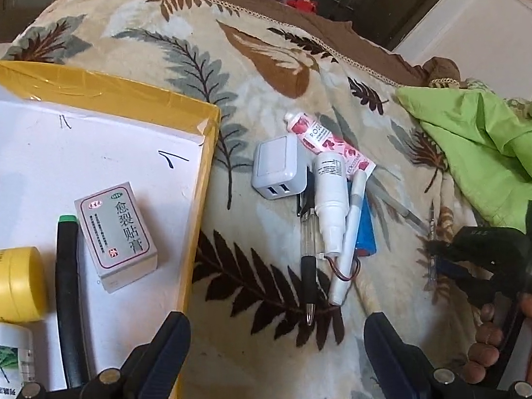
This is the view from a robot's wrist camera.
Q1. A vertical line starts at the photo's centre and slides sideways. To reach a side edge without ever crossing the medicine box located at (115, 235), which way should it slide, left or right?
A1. right

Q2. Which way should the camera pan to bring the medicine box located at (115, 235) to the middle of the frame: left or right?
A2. left

